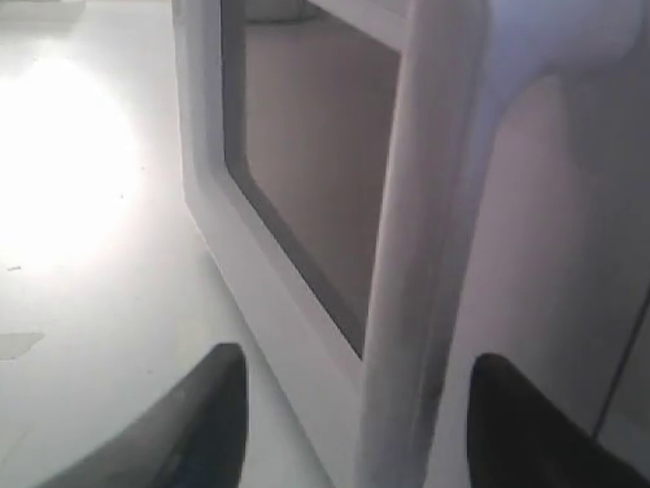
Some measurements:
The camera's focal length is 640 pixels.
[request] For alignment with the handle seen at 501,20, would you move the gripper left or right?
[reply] Right.
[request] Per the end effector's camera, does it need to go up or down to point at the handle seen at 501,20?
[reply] Up.
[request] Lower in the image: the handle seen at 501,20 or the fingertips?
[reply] The fingertips.
